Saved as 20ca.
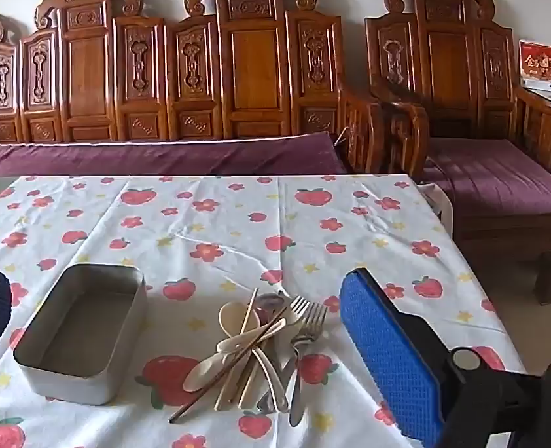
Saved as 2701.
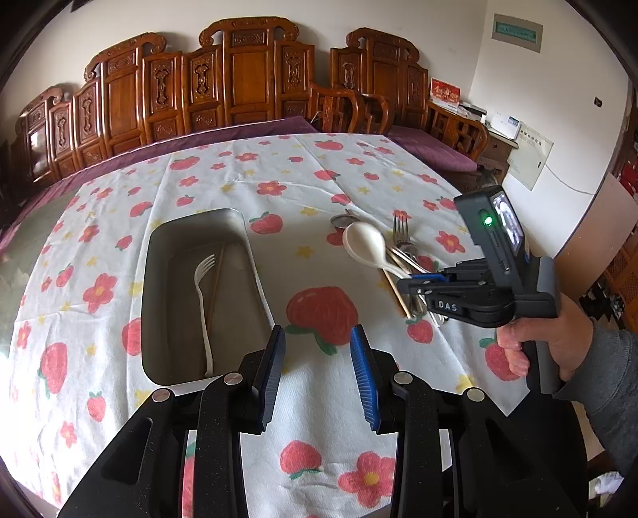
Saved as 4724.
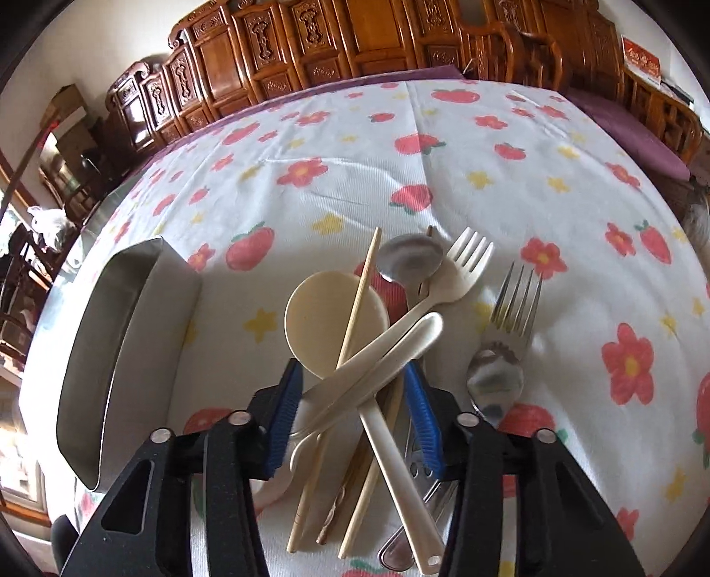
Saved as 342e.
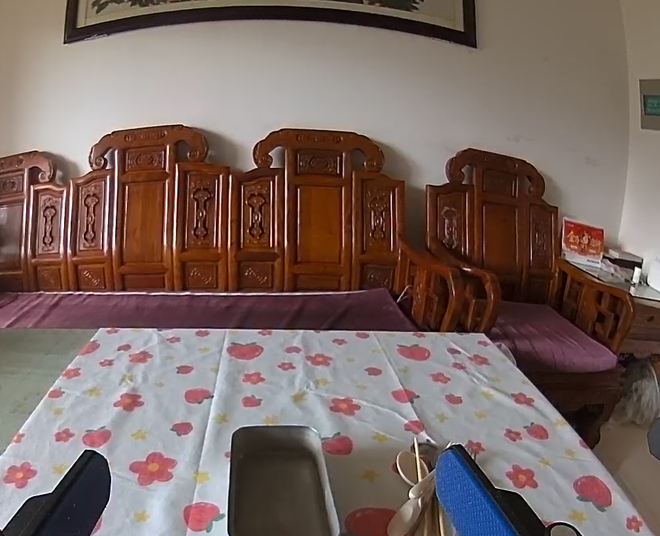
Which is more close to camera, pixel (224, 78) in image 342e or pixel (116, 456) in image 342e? Pixel (116, 456) in image 342e
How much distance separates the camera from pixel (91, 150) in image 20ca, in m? 1.42 metres
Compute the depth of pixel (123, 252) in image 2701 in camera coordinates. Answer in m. 0.30 metres
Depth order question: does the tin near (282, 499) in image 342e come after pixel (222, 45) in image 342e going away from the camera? Nope
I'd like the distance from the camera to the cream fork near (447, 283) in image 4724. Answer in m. 0.16 metres
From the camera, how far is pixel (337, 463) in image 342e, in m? 0.53 metres
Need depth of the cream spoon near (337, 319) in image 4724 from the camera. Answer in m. 0.14 metres
